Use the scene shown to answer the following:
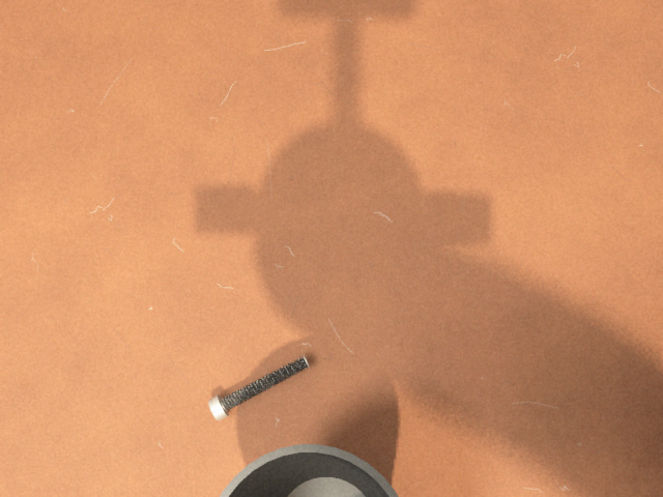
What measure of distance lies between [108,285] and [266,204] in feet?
0.335

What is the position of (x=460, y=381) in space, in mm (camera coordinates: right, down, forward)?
(67, 70, 327)

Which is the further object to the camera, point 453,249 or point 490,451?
point 453,249

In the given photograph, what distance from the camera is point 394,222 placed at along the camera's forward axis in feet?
1.170

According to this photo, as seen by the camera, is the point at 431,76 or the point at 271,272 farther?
the point at 431,76

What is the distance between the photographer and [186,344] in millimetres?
344

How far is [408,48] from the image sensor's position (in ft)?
1.284

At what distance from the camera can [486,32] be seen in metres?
0.390

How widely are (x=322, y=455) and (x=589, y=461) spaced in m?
0.148

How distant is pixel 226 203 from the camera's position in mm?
369

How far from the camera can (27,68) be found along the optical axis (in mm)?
410

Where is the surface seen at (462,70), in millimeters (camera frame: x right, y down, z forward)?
(80, -109, 383)

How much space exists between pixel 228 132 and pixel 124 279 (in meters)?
0.108

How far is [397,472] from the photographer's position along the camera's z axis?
0.316 m

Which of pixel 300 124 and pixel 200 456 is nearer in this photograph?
pixel 200 456

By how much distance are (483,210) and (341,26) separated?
0.152 m

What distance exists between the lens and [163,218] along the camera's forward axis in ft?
1.210
